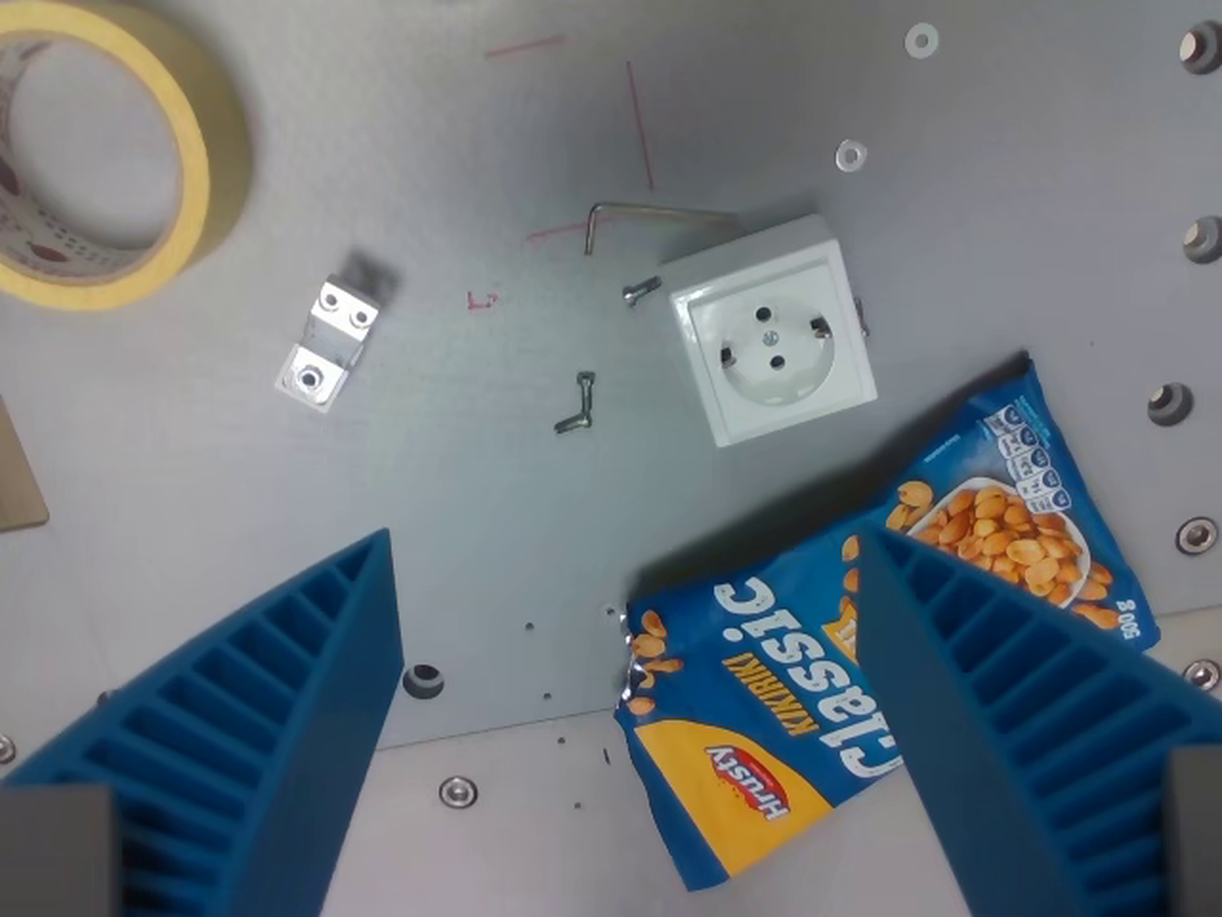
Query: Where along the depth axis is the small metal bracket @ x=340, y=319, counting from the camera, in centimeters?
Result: Approx. 53.9cm
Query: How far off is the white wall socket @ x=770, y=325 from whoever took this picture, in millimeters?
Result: Approx. 521mm
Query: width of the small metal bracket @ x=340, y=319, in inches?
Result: Approx. 1.1in
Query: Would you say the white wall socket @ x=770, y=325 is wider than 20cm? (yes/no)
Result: No
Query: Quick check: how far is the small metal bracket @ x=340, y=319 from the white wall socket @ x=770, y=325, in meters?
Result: Approx. 0.199m
